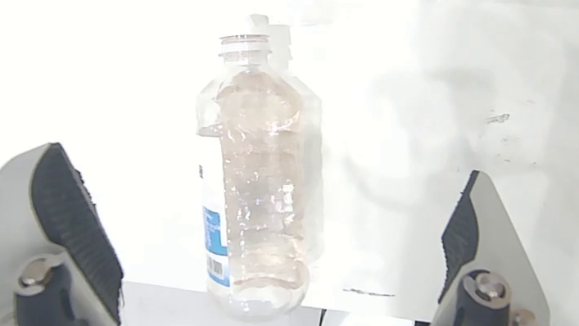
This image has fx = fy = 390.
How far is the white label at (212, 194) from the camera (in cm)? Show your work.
Real size ~ 9.4 cm
Edges: (209, 137), (218, 291)
Size in the image = sqrt((218 - 209)**2 + (291 - 137)**2) = 154 px
Distance = focal length * real size / size in the image = 390 * 9.4 / 154 = 23.8 cm
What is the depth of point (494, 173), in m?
0.25
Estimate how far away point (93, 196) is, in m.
0.31
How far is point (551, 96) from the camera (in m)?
0.23
